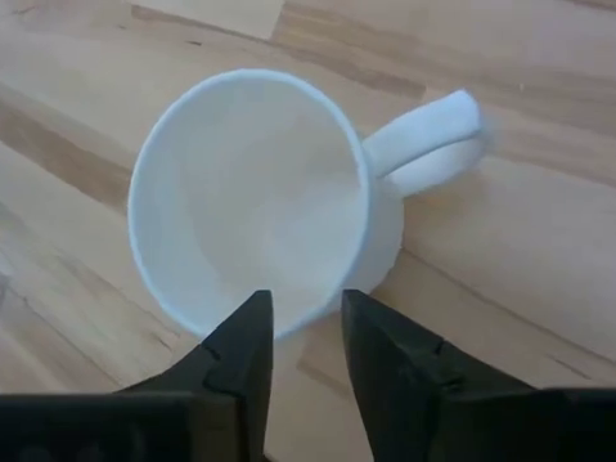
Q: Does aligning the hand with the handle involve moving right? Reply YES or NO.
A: YES
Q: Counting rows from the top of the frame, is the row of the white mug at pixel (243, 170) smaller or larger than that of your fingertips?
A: smaller
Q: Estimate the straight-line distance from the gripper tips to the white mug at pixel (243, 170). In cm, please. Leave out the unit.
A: 8
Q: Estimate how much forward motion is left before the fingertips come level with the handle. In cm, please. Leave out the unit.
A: 3
